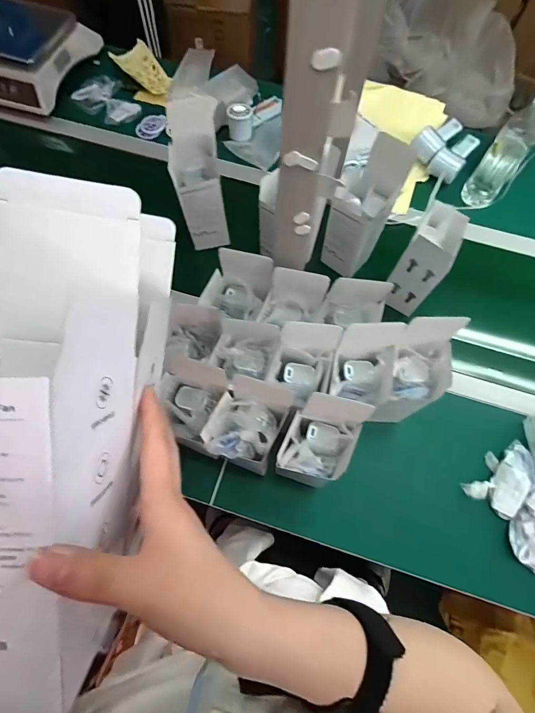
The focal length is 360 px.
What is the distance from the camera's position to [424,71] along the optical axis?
1.425 m

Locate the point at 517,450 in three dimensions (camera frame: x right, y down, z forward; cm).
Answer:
(40.6, 15.3, 58.4)

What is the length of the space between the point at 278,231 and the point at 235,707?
1.296 feet

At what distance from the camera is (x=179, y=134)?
565mm

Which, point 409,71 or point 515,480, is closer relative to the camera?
point 515,480

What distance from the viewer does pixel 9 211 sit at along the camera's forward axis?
0.178 meters

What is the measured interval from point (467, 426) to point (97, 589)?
66.6 cm

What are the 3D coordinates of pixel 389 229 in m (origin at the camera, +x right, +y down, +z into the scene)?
(0.257, -0.268, 0.759)

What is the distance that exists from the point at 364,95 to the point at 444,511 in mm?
926

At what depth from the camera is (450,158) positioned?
75.8cm

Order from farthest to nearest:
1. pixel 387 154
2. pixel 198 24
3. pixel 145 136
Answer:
pixel 198 24 → pixel 145 136 → pixel 387 154

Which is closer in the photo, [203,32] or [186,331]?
[186,331]

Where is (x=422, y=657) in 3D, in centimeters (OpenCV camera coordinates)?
(10.7, 20.8, 24.8)

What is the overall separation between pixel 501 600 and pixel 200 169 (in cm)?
84.9

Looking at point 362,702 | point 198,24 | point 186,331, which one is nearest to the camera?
point 362,702

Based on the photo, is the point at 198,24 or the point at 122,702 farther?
the point at 198,24

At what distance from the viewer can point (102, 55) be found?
2.960ft

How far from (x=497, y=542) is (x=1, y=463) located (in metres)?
0.701

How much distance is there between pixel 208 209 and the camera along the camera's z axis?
2.124ft

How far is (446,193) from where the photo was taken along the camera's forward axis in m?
0.826

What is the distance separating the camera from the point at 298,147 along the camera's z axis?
299 millimetres

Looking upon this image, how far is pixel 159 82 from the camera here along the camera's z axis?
88.2cm

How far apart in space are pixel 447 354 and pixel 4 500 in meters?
0.457
